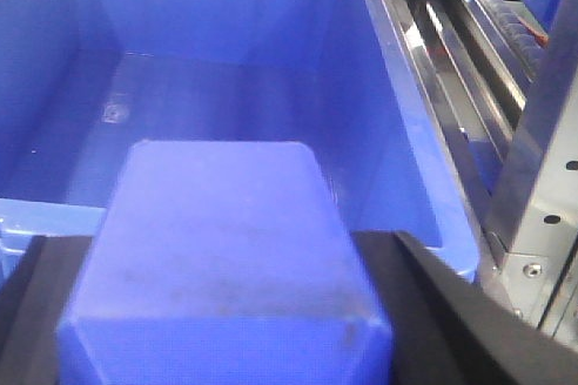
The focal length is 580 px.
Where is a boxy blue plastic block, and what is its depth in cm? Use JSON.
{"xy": [223, 298], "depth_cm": 7.0}
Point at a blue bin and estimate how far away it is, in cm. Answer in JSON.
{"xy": [116, 34], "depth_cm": 73.7}
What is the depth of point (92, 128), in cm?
61.6
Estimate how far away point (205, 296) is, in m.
0.07
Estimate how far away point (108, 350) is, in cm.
6.3
